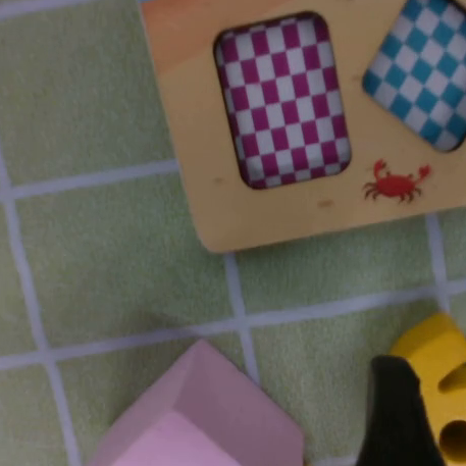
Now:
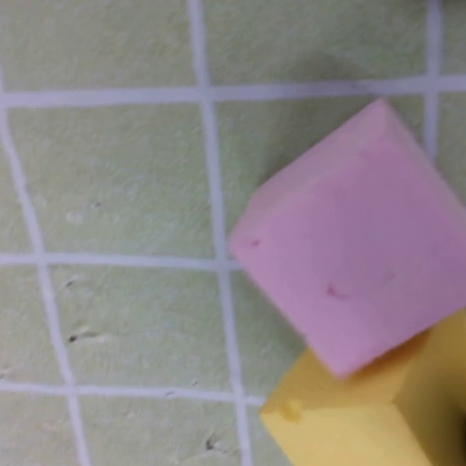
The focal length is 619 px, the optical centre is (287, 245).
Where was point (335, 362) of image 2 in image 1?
out of view
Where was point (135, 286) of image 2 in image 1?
out of view
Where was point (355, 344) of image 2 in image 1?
out of view
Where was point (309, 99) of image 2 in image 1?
[140, 349]
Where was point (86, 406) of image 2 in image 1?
out of view
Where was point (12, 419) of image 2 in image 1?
out of view
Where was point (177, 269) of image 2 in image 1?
out of view
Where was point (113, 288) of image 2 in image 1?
out of view
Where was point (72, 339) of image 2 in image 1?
out of view
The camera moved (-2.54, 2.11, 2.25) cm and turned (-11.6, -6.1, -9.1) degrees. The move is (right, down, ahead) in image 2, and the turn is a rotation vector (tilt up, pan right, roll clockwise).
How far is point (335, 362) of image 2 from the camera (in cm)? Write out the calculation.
Same point in image 1: out of view, so can't triangulate
Depth by eye ≈ 11.5 cm
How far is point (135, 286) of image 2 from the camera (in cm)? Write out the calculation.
Same point in image 1: out of view, so can't triangulate
Depth by eye ≈ 17.0 cm
